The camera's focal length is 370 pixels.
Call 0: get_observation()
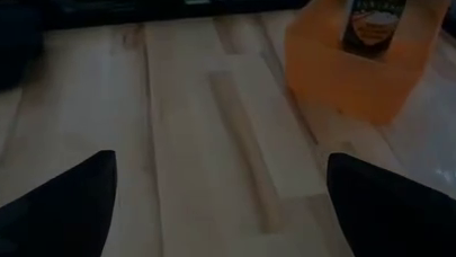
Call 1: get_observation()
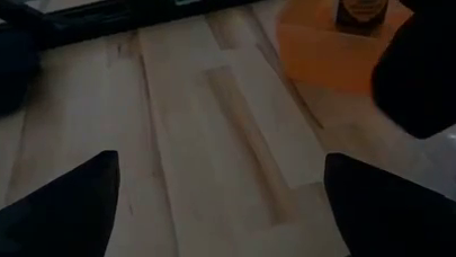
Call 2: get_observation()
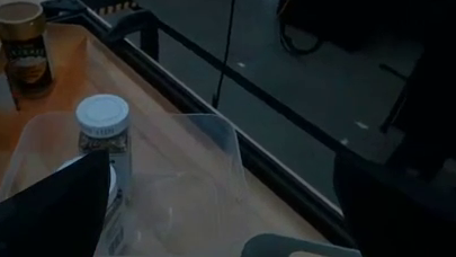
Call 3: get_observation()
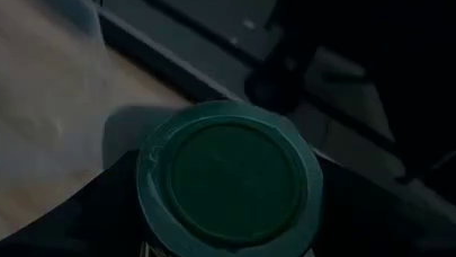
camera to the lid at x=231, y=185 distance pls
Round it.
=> about 9 cm
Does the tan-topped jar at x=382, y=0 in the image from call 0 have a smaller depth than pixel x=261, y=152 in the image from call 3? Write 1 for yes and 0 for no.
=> 0
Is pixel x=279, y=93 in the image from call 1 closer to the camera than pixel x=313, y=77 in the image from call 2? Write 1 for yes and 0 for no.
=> 1
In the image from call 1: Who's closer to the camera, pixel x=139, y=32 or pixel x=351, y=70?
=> pixel x=351, y=70
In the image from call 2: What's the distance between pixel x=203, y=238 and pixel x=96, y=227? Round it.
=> about 27 cm
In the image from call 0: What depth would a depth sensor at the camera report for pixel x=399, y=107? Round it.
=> about 34 cm
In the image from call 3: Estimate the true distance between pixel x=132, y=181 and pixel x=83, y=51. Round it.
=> about 33 cm
